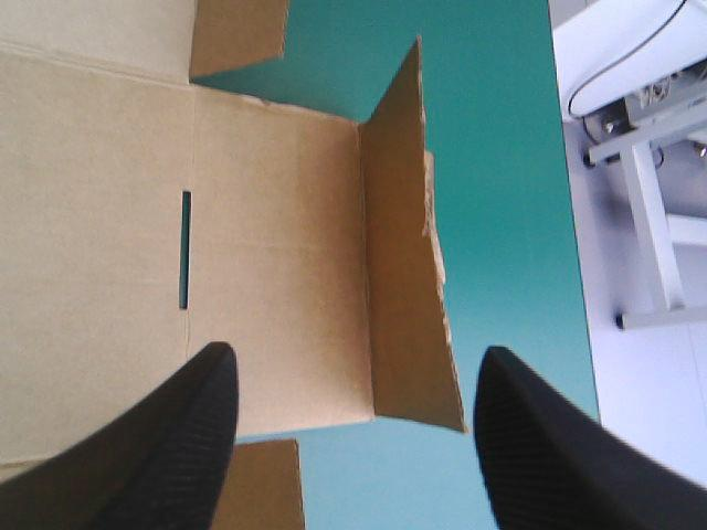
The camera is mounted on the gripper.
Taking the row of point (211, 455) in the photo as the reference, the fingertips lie above it.
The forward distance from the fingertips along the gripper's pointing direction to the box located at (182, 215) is 14.9 cm.
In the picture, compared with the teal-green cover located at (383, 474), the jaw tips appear higher.
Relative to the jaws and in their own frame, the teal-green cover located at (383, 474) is 1.5 cm to the right, 14.5 cm down and 12.4 cm forward.
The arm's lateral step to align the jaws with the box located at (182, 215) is 8.4 cm to the left.
